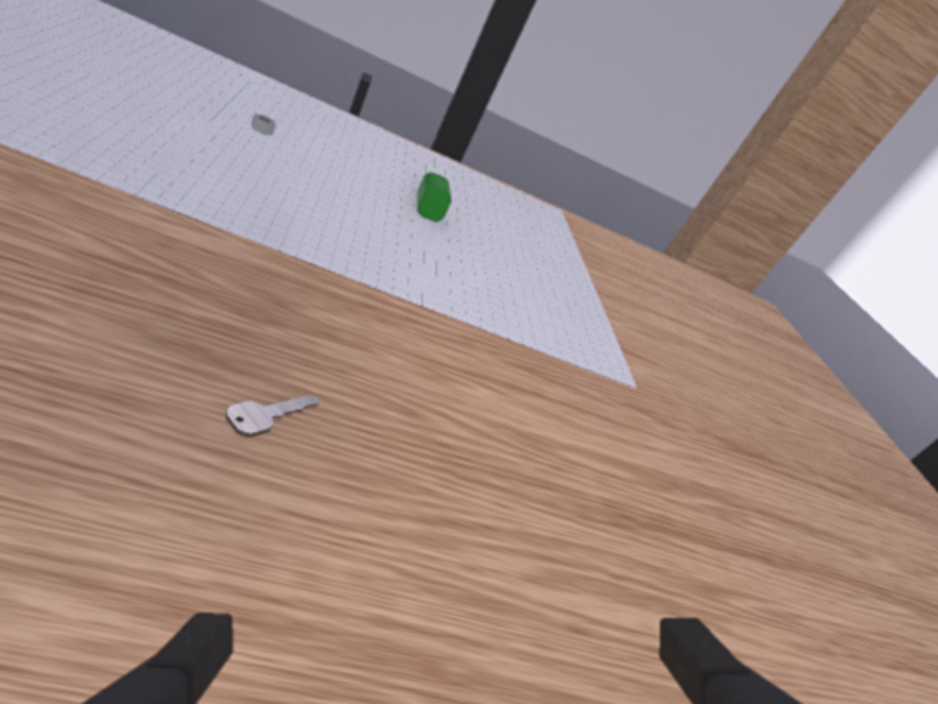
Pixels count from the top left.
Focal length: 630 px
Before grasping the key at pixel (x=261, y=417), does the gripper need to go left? yes
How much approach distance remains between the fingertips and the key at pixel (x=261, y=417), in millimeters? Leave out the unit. 188
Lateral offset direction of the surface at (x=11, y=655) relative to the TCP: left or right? left
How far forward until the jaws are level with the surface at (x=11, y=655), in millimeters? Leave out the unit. 68
